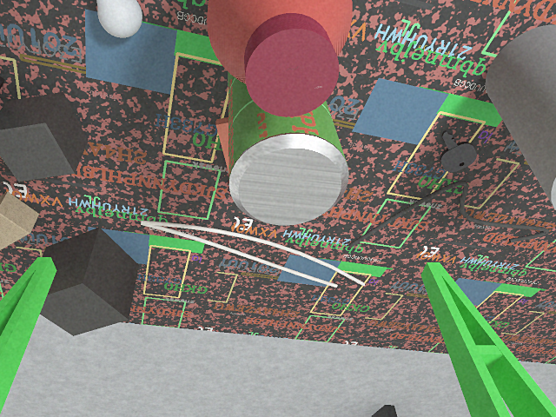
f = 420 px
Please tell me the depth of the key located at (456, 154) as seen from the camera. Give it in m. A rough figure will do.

0.35

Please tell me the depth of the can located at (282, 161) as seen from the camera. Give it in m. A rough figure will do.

0.17

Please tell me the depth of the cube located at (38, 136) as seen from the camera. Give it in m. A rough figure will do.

0.26

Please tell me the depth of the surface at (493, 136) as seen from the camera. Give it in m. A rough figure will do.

0.34

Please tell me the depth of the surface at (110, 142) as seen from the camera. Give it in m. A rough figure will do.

0.31

